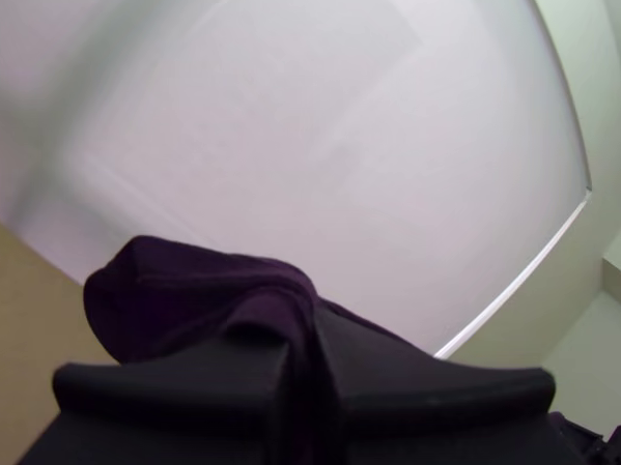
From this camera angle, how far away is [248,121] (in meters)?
0.654

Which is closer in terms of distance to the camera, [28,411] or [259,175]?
[28,411]

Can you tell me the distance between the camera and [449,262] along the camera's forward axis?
0.981 m

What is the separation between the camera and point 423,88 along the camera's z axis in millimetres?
723

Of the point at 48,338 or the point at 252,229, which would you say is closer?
the point at 48,338

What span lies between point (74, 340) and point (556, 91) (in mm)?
1356

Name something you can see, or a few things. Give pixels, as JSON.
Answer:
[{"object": "shirt", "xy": [201, 288]}]

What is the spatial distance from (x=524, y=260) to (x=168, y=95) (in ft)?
3.931

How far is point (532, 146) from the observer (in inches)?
35.24

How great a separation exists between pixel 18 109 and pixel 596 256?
215.4cm

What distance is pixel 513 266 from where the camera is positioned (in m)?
1.100

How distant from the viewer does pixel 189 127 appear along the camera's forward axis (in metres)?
0.626

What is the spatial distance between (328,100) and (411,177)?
0.910 ft

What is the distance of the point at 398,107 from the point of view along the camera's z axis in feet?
2.388

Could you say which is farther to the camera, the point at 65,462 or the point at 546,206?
the point at 546,206

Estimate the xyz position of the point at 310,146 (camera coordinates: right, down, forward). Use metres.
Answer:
(0.000, -0.175, 0.713)

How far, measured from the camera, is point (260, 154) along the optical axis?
0.692 metres

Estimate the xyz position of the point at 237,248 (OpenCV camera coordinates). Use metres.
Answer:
(-0.157, 0.034, 0.765)
